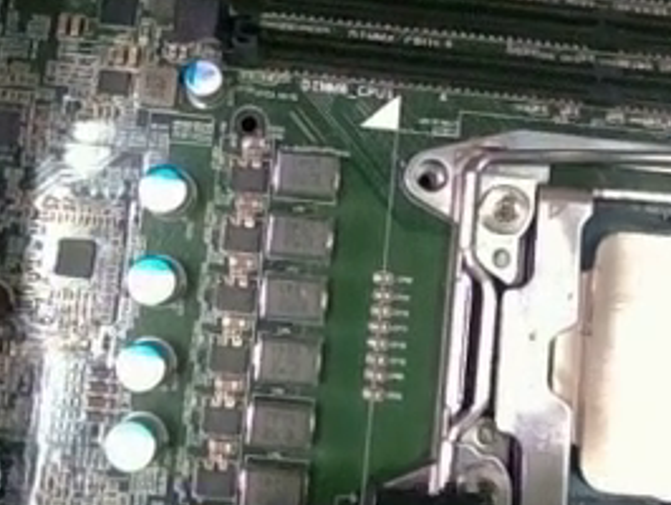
- the green motherboard located at column 18, row 367 depth (from camera): 174 mm.
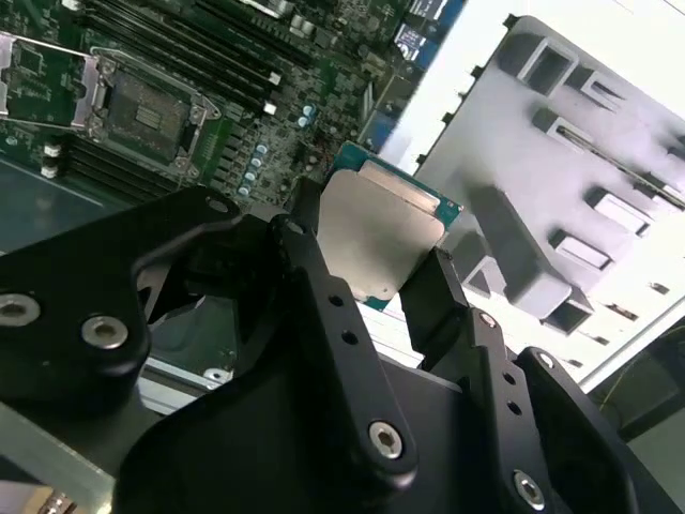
- the spot at pixel column 248, row 358 depth (from camera): 97 mm.
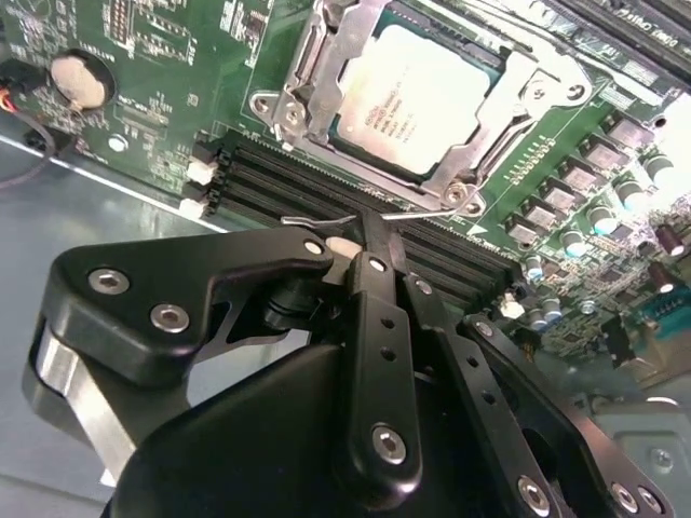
- the cpu located at column 416, row 91 depth (from camera): 143 mm.
